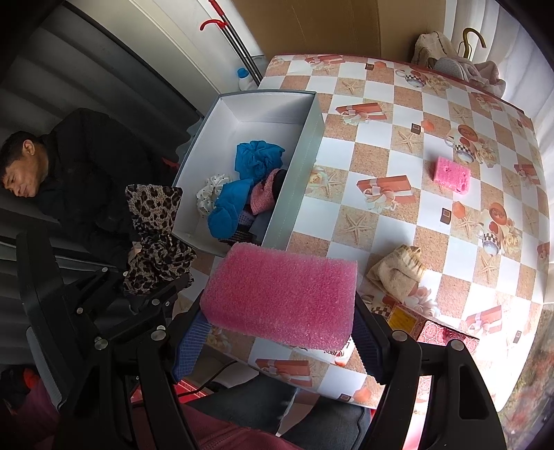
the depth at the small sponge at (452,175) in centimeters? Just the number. 26.3
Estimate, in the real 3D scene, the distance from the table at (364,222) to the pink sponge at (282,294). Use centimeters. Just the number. 27.1
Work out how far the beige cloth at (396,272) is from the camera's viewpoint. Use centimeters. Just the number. 26.4
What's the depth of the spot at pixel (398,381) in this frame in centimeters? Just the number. 4.9
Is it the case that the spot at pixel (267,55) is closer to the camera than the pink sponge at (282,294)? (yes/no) No
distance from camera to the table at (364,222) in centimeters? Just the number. 32.4
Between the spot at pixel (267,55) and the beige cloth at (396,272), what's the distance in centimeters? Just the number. 109.9
